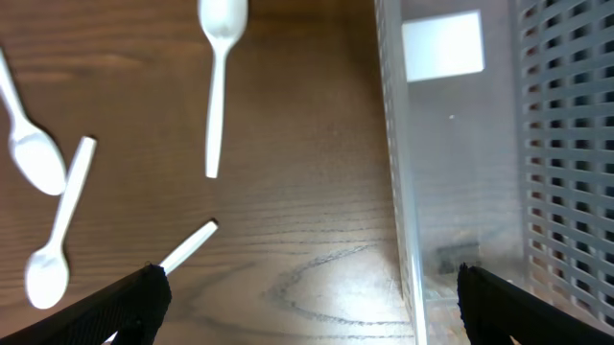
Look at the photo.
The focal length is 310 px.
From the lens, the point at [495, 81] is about 10 inches away.
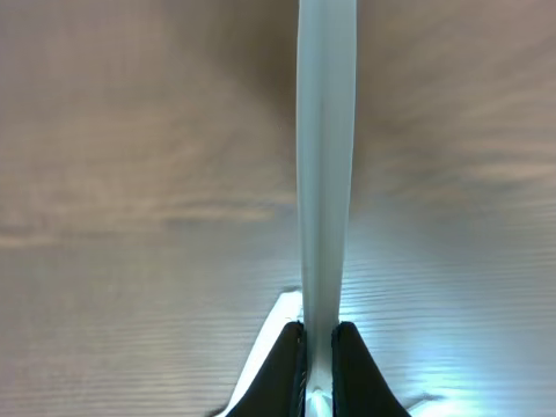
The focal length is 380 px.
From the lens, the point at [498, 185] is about 9 inches away.
